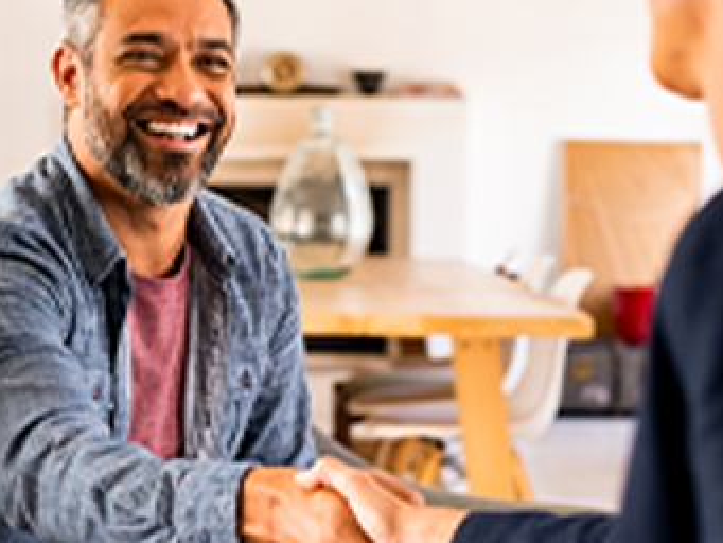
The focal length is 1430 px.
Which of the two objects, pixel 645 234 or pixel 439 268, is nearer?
pixel 439 268

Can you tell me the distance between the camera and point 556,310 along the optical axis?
3.23 metres

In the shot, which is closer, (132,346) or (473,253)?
(132,346)

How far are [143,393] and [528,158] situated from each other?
5.19 meters

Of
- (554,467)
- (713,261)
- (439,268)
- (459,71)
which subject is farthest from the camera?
(459,71)

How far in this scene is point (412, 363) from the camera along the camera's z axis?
470 cm

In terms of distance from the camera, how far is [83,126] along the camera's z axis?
5.71ft

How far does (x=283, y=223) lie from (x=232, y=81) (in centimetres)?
204

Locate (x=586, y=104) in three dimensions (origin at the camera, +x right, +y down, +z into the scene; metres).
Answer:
(1.03, -0.77, 6.73)

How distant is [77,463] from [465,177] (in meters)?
5.37

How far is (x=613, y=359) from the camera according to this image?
6483 mm

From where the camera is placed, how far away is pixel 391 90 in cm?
663

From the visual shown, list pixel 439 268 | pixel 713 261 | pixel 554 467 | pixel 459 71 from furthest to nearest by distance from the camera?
pixel 459 71, pixel 554 467, pixel 439 268, pixel 713 261

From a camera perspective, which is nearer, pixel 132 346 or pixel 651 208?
pixel 132 346

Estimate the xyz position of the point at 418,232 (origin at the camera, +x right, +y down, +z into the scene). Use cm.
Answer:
(26, -18, 663)

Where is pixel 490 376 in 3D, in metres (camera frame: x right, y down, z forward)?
(0.30, 0.25, 3.38)

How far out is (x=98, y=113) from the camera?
5.68 feet

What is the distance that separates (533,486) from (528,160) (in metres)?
1.98

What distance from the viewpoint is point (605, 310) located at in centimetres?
673

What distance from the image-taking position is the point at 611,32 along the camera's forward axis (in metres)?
6.71

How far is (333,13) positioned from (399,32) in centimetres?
32

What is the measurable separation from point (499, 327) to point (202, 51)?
4.97ft

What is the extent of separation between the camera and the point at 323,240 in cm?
387
